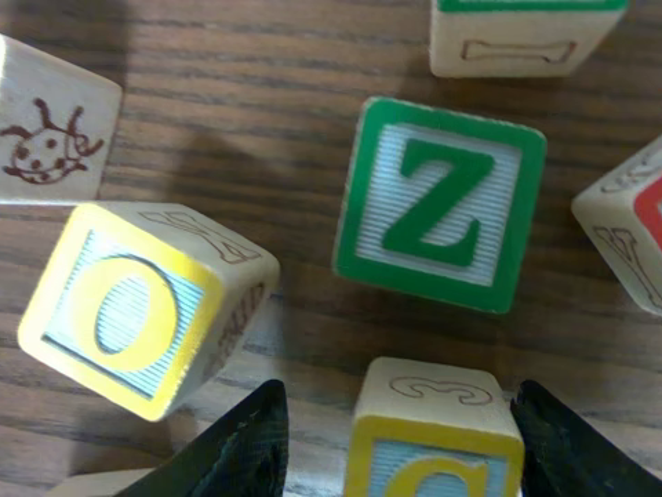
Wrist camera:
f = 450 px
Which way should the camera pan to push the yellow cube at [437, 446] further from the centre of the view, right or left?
Left
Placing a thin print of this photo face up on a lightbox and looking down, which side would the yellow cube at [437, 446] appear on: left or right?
Right
